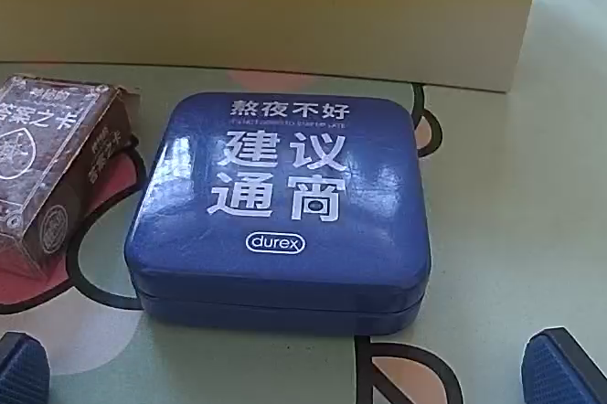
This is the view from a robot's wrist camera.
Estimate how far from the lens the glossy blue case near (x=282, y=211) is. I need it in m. approximately 0.119 metres
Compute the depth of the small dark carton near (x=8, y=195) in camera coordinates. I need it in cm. approximately 12.6 centimetres
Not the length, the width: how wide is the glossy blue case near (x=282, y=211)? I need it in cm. approximately 6.2 centimetres
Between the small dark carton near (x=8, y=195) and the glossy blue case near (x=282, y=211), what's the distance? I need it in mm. approximately 67 millimetres
